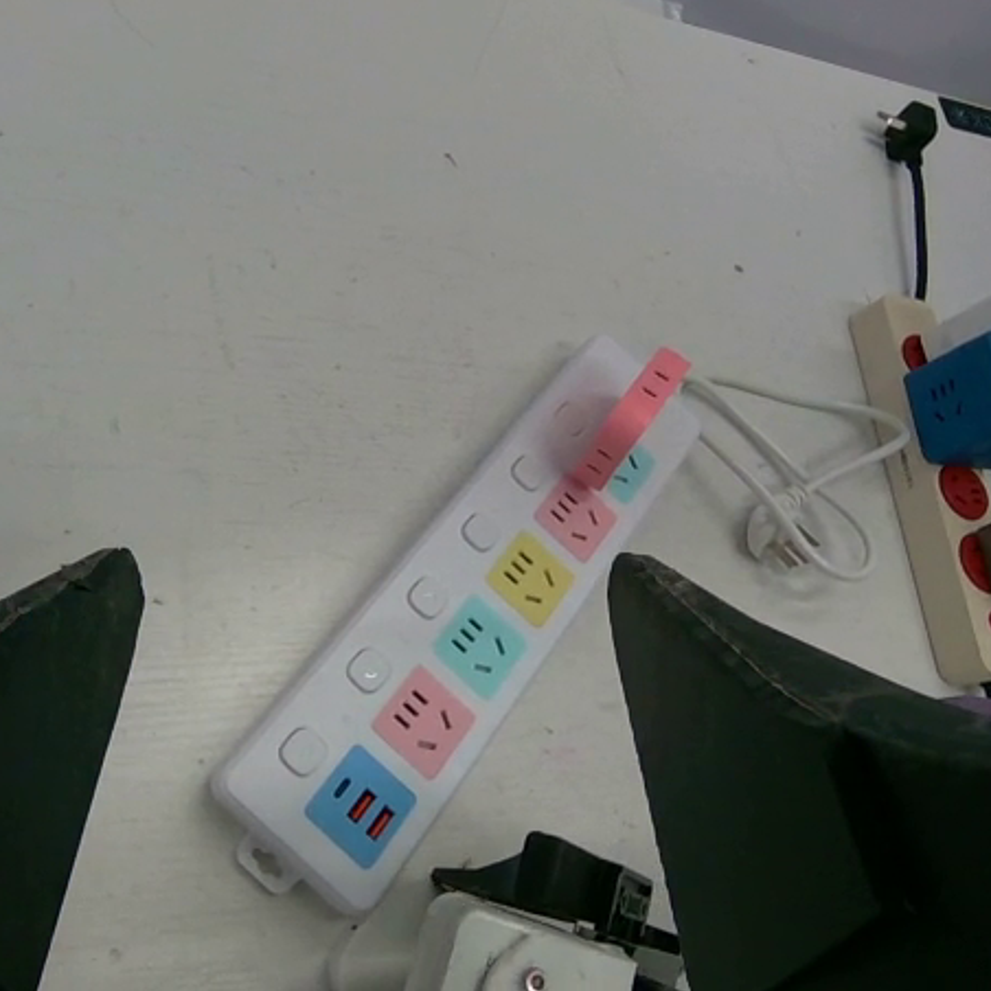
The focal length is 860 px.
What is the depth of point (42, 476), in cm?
36.6
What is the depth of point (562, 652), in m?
0.42
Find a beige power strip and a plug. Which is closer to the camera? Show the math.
Beige power strip: at (981, 641), depth ≈ 47.9 cm
Plug: at (908, 132), depth ≈ 65.4 cm
Depths: 47.9 < 65.4
Closer: beige power strip
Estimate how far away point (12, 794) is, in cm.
10.4
